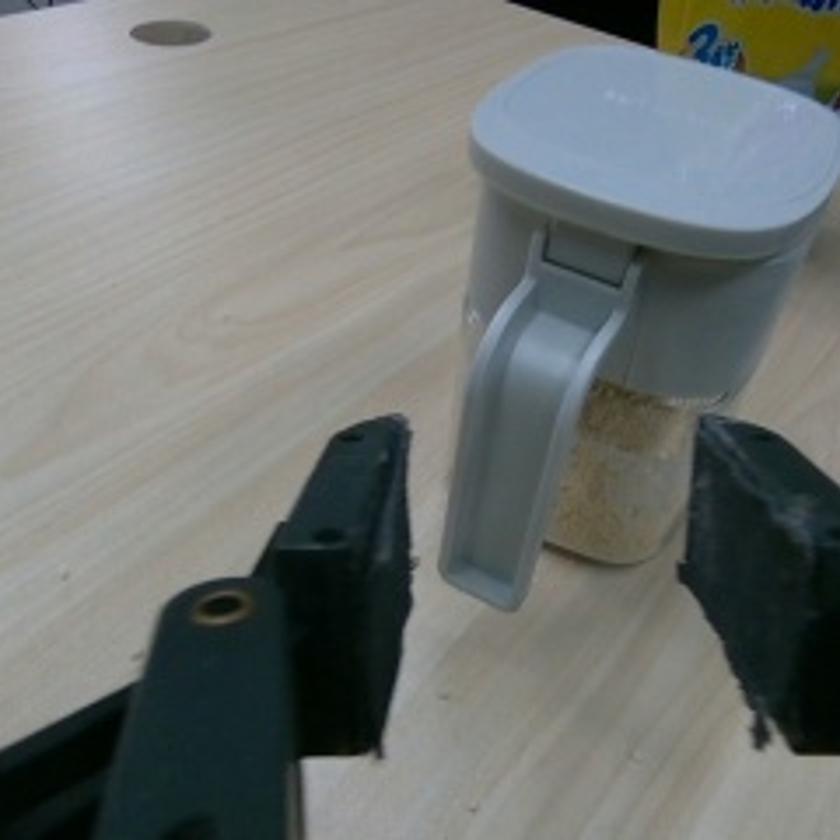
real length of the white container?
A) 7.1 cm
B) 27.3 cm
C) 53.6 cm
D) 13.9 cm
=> D) 13.9 cm
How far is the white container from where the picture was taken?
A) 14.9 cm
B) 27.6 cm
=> A) 14.9 cm
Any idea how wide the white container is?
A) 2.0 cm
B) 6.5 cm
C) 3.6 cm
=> B) 6.5 cm
